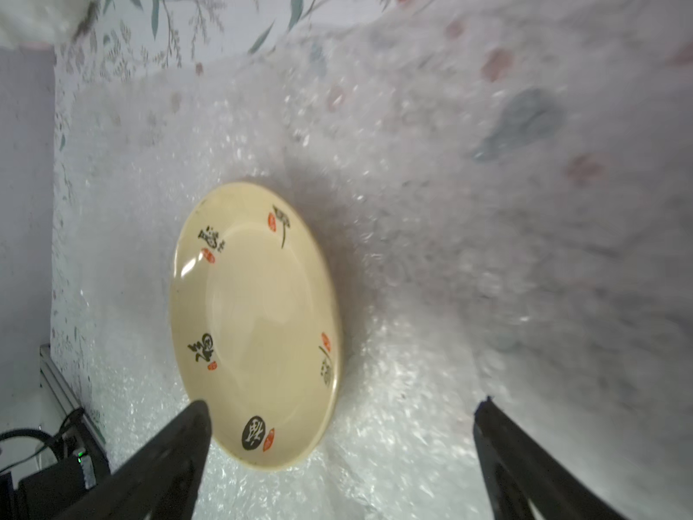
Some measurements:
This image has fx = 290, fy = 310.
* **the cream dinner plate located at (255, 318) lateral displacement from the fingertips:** left by 57 millimetres
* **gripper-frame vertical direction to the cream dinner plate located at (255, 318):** down
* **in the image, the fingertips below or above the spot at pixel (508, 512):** above
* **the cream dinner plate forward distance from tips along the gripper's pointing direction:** 87 millimetres
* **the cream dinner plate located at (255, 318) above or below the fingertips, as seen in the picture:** above
